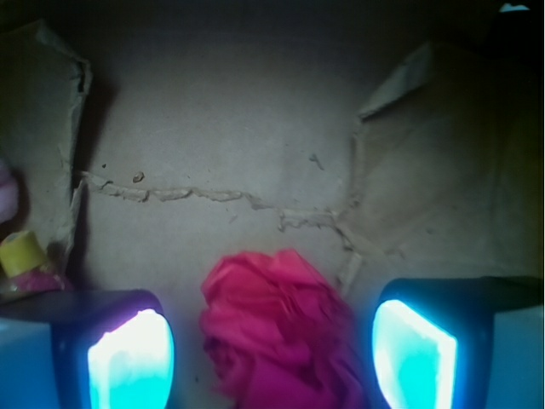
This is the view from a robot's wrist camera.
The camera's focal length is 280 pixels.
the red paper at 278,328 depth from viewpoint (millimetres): 75
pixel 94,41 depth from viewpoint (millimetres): 109
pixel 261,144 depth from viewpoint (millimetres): 109
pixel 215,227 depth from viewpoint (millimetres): 110
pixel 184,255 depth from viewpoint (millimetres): 110
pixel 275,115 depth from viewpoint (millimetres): 108
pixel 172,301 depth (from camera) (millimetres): 110
